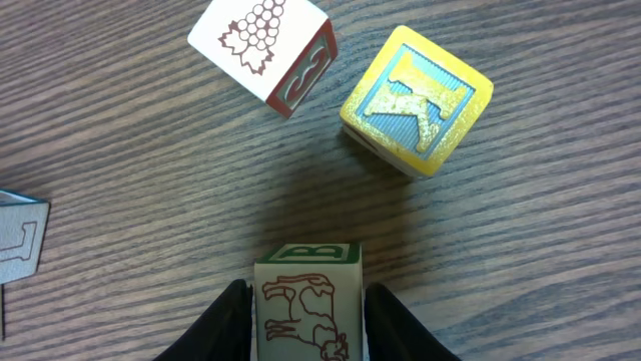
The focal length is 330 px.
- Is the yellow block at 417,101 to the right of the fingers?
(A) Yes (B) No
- A
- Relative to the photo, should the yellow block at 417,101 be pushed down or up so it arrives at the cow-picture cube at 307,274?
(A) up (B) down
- B
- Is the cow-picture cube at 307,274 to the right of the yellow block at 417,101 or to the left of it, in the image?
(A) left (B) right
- A
